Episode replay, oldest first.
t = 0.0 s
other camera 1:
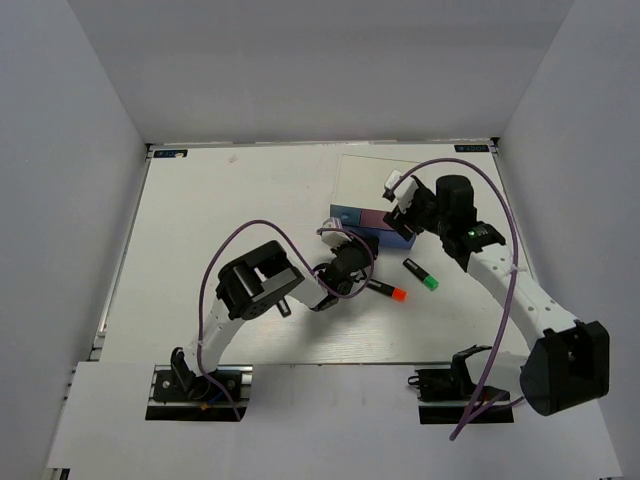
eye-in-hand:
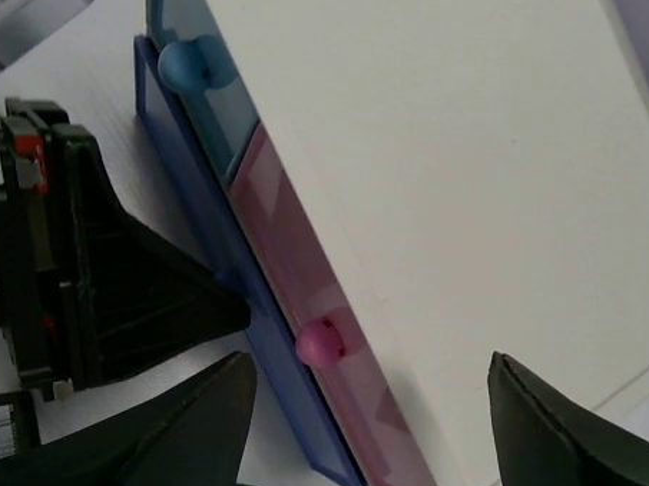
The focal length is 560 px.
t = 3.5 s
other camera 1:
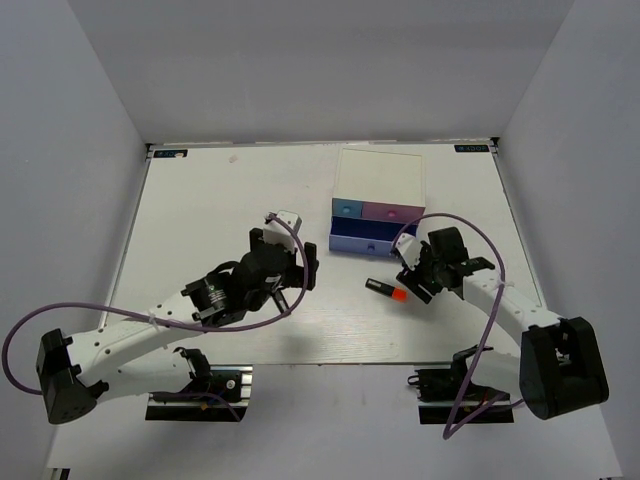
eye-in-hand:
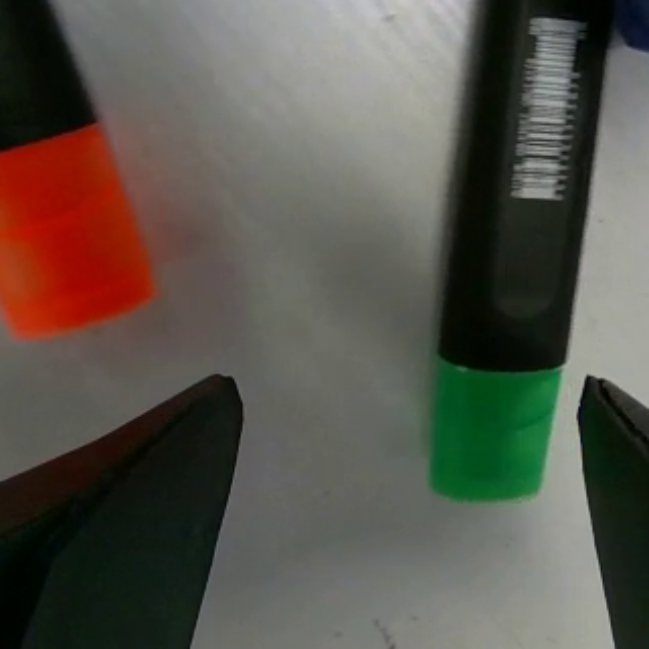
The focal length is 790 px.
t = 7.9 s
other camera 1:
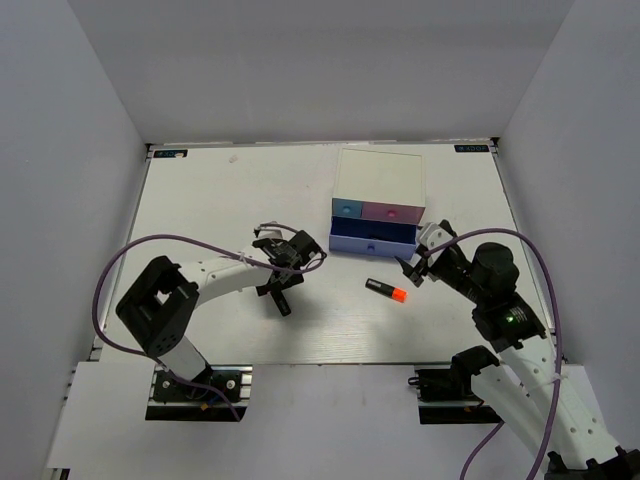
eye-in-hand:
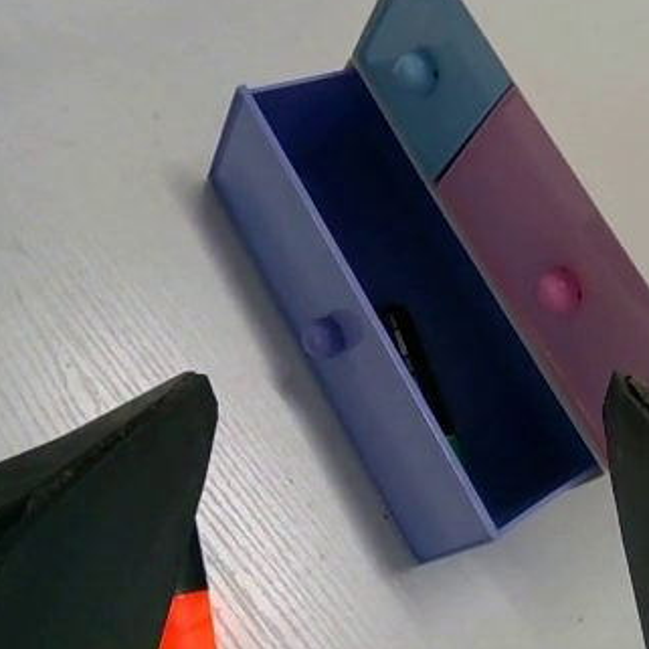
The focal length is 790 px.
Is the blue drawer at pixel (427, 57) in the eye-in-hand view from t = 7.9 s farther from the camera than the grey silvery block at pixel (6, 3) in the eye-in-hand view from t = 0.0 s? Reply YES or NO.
YES
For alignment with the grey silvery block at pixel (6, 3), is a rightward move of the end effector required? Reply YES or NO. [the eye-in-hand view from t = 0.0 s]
NO
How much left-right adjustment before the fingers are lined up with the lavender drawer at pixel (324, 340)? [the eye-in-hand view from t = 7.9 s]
left: 4.7 cm
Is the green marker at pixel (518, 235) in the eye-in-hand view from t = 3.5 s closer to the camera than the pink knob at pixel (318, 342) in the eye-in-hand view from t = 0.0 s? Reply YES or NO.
YES
